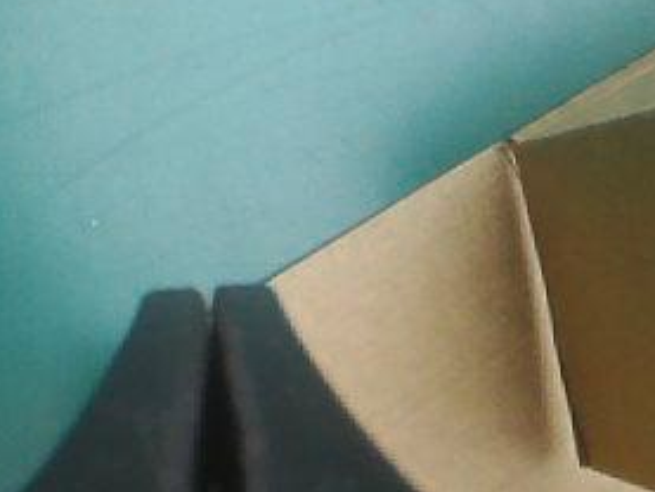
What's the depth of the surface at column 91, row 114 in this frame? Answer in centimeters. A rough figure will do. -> roughly 31 centimeters
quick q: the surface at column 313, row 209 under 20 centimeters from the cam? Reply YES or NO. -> NO
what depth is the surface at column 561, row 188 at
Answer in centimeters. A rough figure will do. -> roughly 31 centimeters
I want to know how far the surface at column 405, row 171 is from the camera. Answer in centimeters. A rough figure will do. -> roughly 33 centimeters
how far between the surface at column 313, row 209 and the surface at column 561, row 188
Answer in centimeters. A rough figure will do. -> roughly 7 centimeters
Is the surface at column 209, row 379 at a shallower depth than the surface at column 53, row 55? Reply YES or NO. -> YES
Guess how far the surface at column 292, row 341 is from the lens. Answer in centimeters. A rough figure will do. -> roughly 10 centimeters
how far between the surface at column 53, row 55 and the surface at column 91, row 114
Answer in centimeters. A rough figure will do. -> roughly 2 centimeters
